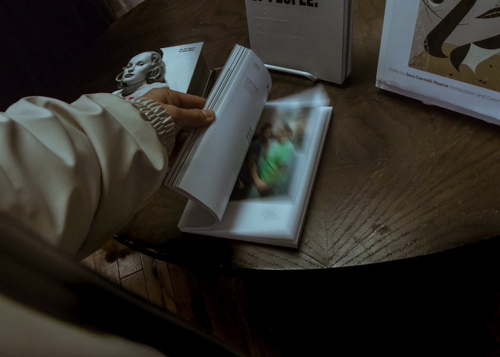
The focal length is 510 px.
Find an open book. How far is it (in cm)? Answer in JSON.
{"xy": [252, 158], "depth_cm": 71.5}
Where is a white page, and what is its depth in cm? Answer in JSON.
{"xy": [223, 133], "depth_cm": 66.7}
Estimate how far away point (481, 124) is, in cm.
69.3
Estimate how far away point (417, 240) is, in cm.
60.5
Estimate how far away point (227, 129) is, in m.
0.673
